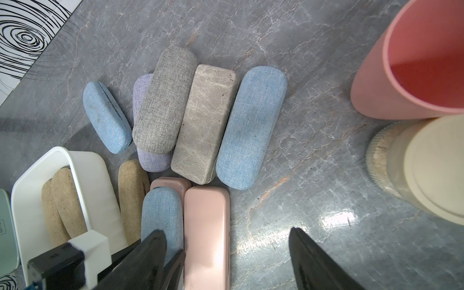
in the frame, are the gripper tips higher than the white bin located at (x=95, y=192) no
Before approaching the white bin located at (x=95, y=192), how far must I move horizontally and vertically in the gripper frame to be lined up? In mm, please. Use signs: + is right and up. [-248, -122]
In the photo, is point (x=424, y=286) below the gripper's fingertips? yes
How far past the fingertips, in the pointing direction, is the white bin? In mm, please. 169
